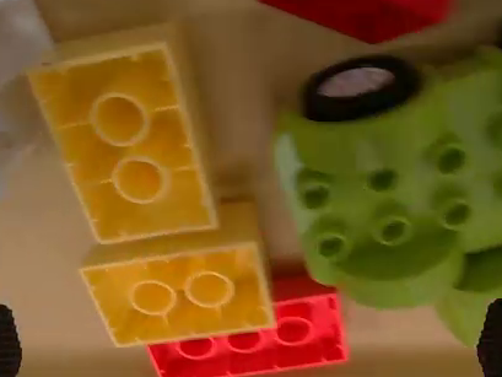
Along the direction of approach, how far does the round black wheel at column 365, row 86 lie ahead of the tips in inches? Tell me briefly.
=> 1.5 inches more.
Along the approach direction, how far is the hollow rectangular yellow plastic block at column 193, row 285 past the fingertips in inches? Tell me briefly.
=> Around 1.5 inches to go.
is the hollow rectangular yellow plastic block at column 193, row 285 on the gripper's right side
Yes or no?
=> no
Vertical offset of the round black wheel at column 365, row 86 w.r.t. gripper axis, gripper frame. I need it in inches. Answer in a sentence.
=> The round black wheel at column 365, row 86 is 1.5 inches up.
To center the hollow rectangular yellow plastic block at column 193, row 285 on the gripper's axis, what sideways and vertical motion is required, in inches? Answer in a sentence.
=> The gripper should go 0.6 inches left and 0.9 inches down.
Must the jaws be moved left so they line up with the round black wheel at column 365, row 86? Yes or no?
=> no
